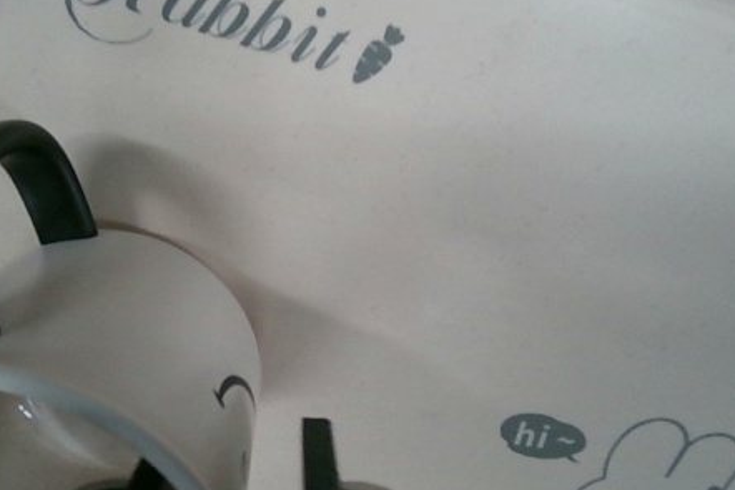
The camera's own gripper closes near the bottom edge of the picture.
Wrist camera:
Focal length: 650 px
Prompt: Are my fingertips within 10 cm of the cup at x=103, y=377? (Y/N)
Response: Y

